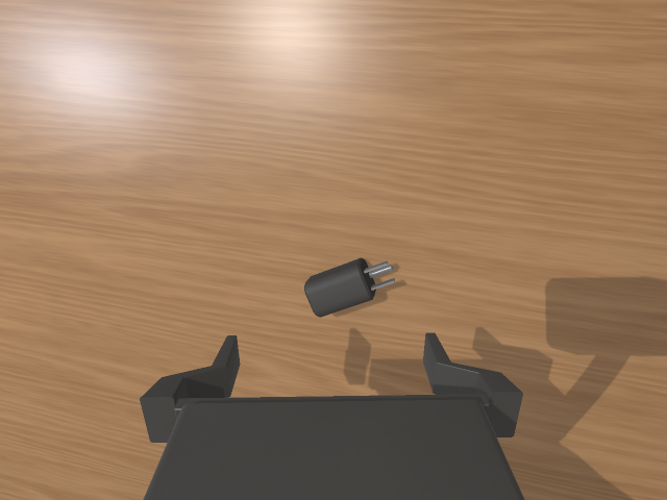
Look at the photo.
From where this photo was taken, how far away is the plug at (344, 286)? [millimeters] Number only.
279
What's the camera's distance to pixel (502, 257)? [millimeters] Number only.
283
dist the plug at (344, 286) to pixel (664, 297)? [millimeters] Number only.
204
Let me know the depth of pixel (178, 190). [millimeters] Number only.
317
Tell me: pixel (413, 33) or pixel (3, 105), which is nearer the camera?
pixel (413, 33)
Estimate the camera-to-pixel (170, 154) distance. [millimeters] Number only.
312
